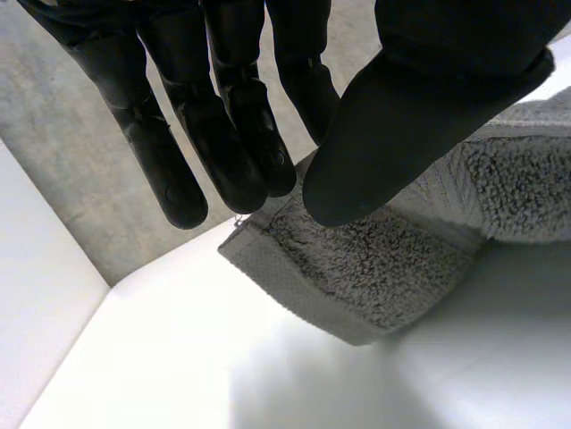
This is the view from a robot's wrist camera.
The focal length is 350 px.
Of the surface at 148,197 and the surface at 6,273, the camera is farther from the surface at 148,197.
Along the camera's viewing axis, the surface at 203,248 is 59.3 cm out.
Of the surface at 194,265 and the surface at 41,337, the camera is farther from the surface at 194,265.
The distance from the surface at 203,248 to the surface at 41,337 is 25.1 cm.
The surface at 198,264 lies at roughly 53.3 cm from the camera.
The distance from the camera to the surface at 6,172 is 52.8 cm.
Measured point to point, the surface at 198,264 and the surface at 194,265 are 1.2 cm apart.
